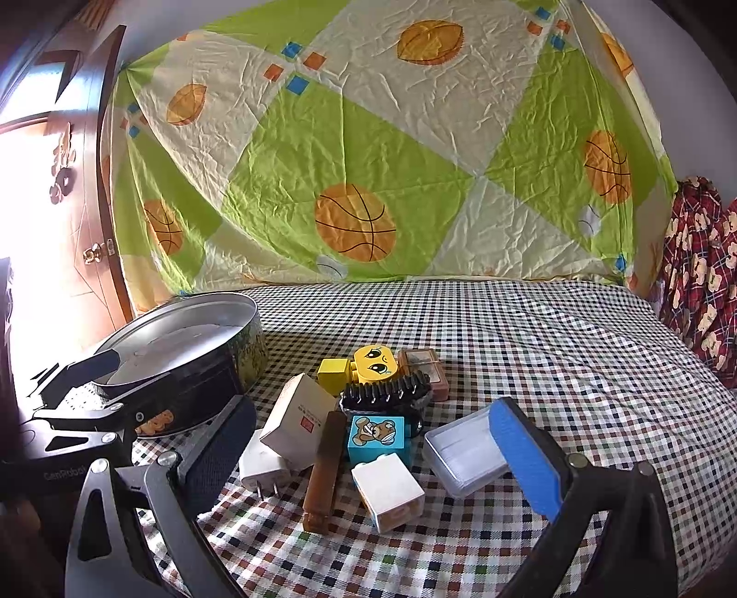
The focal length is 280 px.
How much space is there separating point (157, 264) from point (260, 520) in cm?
76.9

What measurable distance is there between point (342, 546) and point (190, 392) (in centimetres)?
19.2

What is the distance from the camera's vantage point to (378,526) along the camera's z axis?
134mm

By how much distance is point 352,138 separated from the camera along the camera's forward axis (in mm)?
445

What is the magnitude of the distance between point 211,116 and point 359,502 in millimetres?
726

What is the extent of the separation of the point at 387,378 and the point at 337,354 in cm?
11.6

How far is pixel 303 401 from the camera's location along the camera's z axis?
8.33 inches

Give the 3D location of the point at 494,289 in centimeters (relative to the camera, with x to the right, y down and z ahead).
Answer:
(22.9, -5.2, 49.0)

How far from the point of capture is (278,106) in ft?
1.40

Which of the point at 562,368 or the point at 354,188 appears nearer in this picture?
the point at 562,368

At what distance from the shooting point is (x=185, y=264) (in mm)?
602

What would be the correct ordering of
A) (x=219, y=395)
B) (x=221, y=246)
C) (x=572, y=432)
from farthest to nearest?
(x=221, y=246) > (x=219, y=395) > (x=572, y=432)

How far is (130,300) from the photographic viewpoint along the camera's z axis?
68.7cm

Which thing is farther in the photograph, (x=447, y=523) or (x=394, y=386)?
(x=394, y=386)

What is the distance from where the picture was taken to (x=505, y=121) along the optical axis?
0.39 meters

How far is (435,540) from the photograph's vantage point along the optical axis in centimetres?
13.0

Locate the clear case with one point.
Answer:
[461,460]

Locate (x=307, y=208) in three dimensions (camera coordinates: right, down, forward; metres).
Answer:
(-0.125, -0.212, 0.514)
